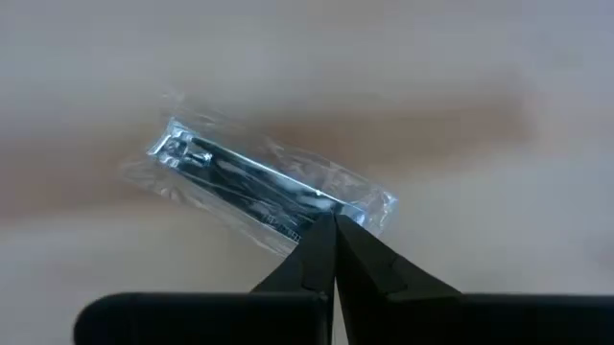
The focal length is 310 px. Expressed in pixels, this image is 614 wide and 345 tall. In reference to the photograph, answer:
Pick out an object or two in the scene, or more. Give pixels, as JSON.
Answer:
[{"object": "clear-wrapped silvery packet", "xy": [264, 187]}]

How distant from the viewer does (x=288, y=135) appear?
0.299ft

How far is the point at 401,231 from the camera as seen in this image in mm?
100

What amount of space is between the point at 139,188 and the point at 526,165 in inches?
4.70

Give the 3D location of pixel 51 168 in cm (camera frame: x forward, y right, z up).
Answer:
(8.6, -7.2, 0.2)

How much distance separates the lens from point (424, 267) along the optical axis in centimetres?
10.3

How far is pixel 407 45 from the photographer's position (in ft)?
0.295

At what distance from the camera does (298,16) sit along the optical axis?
8.6 centimetres

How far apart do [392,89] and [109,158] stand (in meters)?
0.084

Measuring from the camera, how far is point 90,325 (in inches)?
1.36

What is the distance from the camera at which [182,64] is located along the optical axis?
0.085m

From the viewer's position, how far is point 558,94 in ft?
0.318

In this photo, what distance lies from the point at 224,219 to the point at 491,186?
0.085 metres

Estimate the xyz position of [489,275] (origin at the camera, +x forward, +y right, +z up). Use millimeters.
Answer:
(105, 62, -34)
